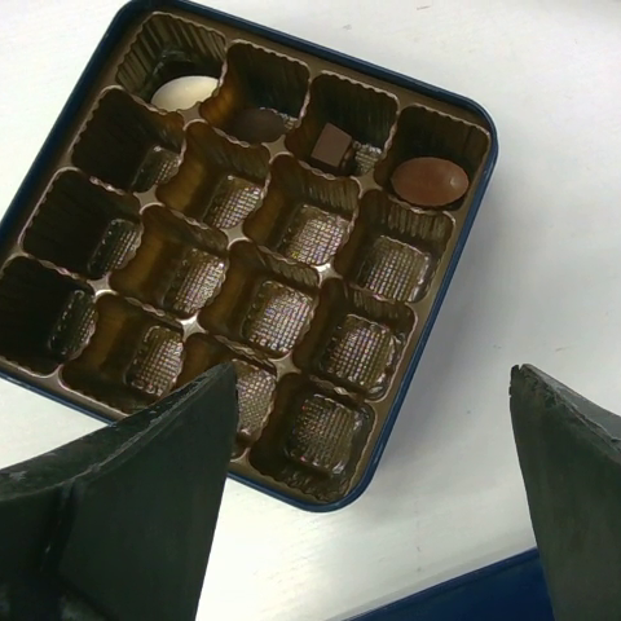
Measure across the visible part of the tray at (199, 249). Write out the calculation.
Actual size ≈ 18.5 cm
Edges: (39, 152), (431, 324)
Size in the image = √((431 - 39)² + (324 - 152)²) = 428 px
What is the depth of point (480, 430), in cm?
26.9
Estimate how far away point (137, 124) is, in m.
0.275
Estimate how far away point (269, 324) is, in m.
0.276
